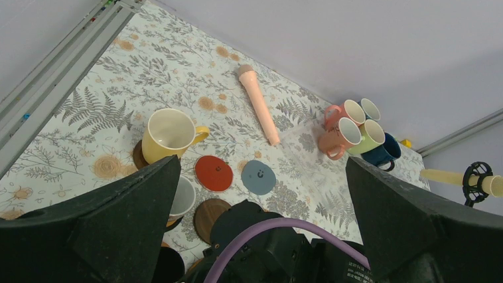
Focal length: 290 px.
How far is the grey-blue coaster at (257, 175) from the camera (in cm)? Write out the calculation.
Physical span ~ 8.3 cm
Edge pixels: (243, 168), (272, 187)
Apparent span = sqrt((272 - 243)**2 + (187 - 168)**2) = 35 px
Distance = focal length * physical span / apparent span = 290 * 8.3 / 35 = 68.8 cm
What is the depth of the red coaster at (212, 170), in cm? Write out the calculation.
Physical span ~ 8.5 cm
Edge pixels: (199, 159), (227, 187)
Apparent span = sqrt((227 - 199)**2 + (187 - 159)**2) = 40 px
Distance = focal length * physical span / apparent span = 290 * 8.5 / 40 = 61.6 cm
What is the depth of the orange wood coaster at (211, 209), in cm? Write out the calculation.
Physical span ~ 7.9 cm
Edge pixels: (198, 235), (218, 198)
Apparent span = sqrt((218 - 198)**2 + (235 - 198)**2) = 42 px
Distance = focal length * physical span / apparent span = 290 * 7.9 / 42 = 54.5 cm
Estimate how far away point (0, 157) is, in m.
0.437
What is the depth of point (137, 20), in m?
0.710
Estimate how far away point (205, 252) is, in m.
0.363
